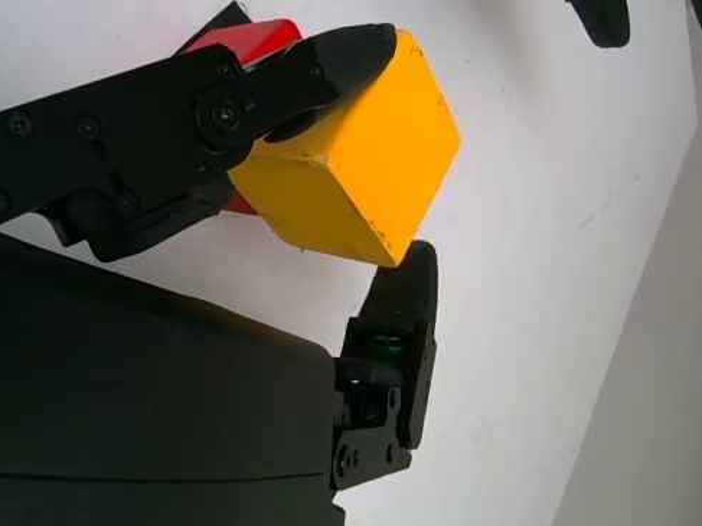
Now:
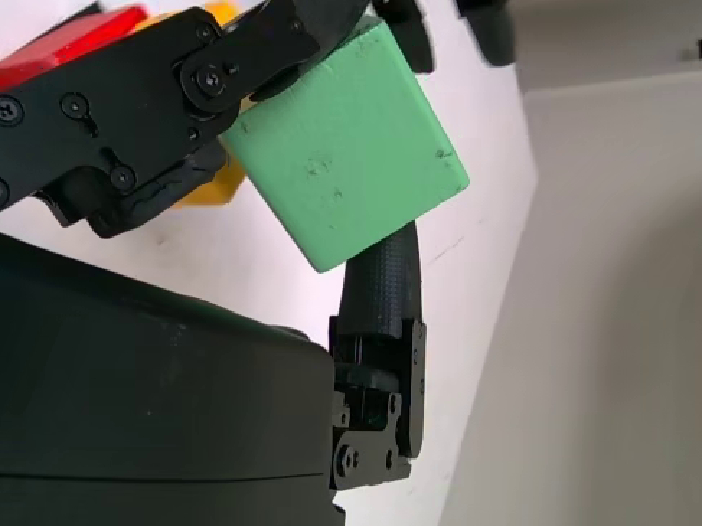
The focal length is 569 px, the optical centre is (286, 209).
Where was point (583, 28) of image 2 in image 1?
out of view
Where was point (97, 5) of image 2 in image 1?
[237, 7]
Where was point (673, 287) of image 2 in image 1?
out of view
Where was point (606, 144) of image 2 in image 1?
out of view
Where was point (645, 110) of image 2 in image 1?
out of view
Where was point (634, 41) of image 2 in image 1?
out of view
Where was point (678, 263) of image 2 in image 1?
out of view
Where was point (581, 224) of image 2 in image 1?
out of view
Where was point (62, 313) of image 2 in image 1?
on the gripper
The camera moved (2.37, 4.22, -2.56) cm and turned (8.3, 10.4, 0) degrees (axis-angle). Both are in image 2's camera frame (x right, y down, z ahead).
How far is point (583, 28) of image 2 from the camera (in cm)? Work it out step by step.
Match in image 1: out of view, so can't triangulate
Depth ≈ 147.7 cm
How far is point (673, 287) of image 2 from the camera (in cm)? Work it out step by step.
Match in image 1: out of view, so can't triangulate
Depth ≈ 85.1 cm
